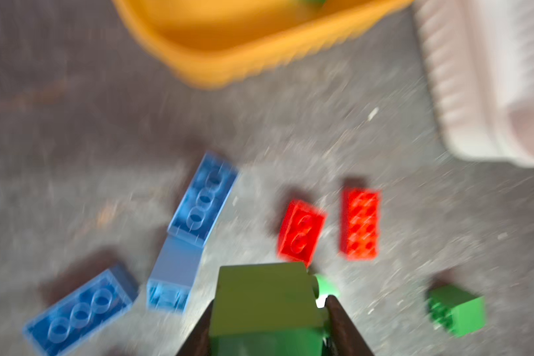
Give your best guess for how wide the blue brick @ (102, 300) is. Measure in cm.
3.2 cm
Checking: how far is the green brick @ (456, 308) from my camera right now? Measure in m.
0.233 m
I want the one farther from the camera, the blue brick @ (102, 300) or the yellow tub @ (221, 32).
the yellow tub
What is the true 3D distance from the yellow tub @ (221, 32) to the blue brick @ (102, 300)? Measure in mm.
230 mm
